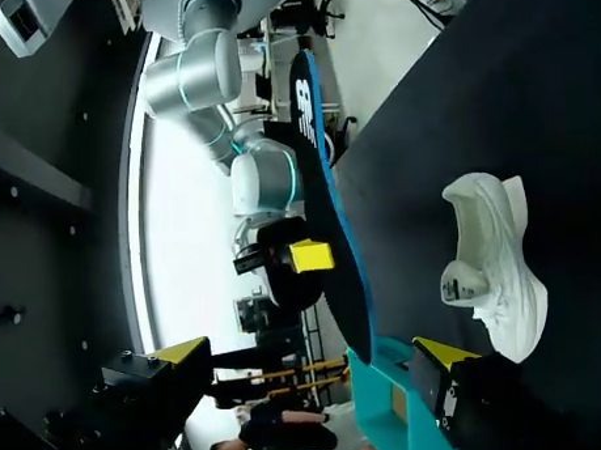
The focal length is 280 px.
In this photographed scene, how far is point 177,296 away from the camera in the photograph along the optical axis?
2952mm

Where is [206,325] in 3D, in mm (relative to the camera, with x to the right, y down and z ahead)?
(-1112, 1156, 2953)

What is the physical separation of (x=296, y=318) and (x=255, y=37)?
3982mm

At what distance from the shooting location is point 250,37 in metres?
3.487

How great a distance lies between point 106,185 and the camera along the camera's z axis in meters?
2.680

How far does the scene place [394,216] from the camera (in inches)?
27.66

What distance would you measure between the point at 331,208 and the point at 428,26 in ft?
5.930

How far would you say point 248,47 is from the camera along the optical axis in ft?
11.781

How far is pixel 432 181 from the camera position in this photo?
525mm

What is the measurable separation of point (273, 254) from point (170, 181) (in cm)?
330.7

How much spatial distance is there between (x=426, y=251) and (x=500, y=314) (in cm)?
30.2

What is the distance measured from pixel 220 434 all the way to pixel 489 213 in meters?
3.885

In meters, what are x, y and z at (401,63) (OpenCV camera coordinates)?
(0.713, -1.185, 1.666)

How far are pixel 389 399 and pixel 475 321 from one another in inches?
21.04

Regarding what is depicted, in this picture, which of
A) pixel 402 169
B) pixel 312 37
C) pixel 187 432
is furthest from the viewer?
pixel 312 37

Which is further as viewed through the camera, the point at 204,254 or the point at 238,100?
the point at 238,100

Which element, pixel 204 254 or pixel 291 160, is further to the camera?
pixel 204 254

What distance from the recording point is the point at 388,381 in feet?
2.530

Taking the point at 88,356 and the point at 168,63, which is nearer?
the point at 168,63

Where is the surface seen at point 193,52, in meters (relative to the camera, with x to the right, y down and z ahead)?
(-0.188, -0.299, 0.386)

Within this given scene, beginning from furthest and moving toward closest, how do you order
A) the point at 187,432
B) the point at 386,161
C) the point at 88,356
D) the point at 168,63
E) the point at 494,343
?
the point at 187,432, the point at 88,356, the point at 386,161, the point at 168,63, the point at 494,343

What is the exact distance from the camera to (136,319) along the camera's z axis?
2.467 meters

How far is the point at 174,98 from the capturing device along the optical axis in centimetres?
40.8
